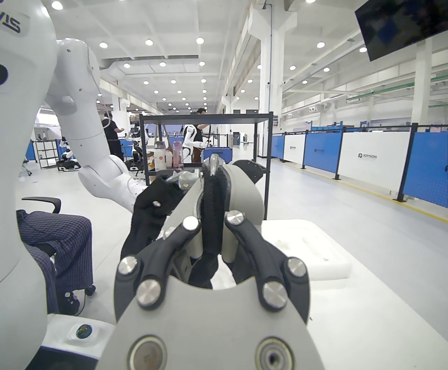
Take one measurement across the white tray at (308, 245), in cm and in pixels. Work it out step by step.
Real size ≈ 26.7 cm
Opposite edges: (278, 220), (343, 278)
Size in the image = √((343 - 278)² + (278 - 220)²) = 87 px
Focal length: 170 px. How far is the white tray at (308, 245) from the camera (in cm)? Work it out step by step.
Depth = focal length · real size / size in the image = 170 · 26.7 / 87 = 52.2 cm
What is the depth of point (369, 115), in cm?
503.5
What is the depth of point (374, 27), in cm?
245.7
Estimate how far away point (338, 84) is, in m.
5.746
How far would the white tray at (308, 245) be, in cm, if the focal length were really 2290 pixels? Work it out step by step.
Depth = focal length · real size / size in the image = 2290 · 26.7 / 87 = 702.8 cm
